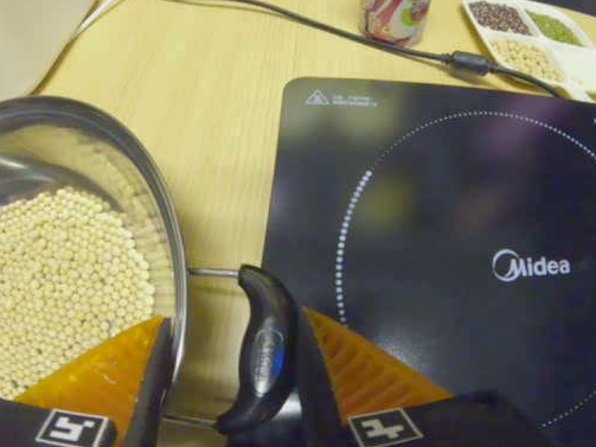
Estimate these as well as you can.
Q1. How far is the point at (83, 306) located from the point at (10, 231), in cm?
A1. 8.6

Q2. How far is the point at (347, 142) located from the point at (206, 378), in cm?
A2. 17.1

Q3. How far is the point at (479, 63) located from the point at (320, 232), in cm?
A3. 23.4

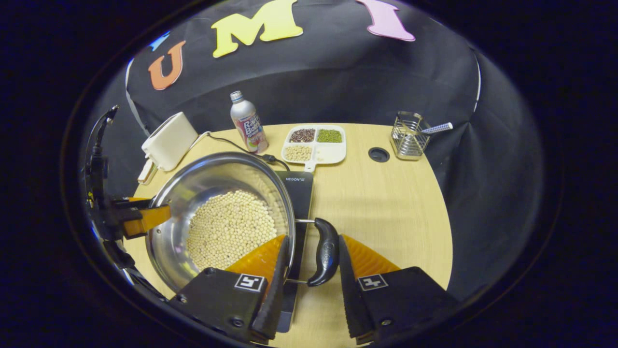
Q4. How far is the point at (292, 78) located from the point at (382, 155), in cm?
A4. 41.8

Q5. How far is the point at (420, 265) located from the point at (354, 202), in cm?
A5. 19.2

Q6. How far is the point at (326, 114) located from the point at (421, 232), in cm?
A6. 53.1

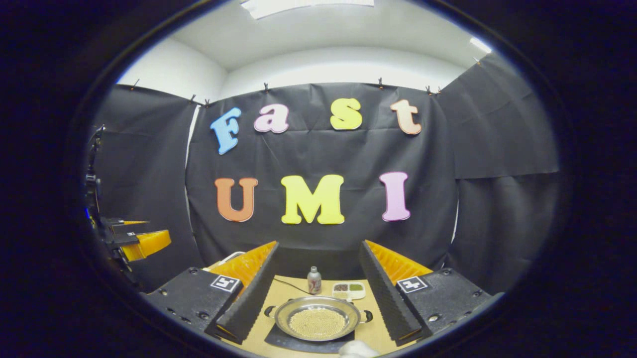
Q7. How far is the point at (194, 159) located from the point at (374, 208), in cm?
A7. 141.4

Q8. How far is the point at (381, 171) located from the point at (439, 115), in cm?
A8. 64.5

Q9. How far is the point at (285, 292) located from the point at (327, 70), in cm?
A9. 186.0

